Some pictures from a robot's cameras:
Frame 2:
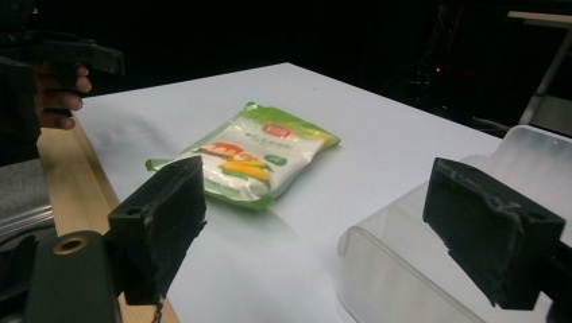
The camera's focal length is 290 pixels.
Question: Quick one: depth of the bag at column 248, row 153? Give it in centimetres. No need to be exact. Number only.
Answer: 31

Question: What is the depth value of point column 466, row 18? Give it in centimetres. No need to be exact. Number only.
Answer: 165

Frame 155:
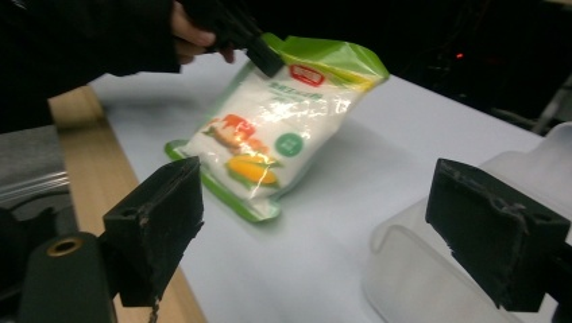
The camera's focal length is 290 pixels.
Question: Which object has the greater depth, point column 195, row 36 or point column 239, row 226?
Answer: point column 195, row 36

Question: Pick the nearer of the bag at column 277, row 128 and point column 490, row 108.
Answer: bag at column 277, row 128

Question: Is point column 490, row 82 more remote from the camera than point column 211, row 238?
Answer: Yes

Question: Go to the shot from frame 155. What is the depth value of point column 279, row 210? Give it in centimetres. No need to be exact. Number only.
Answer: 27

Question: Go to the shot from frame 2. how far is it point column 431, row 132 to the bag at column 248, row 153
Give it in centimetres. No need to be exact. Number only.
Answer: 31

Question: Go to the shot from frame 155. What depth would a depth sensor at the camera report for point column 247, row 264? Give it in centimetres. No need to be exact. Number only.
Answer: 23

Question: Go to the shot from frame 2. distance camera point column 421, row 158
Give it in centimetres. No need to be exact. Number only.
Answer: 40

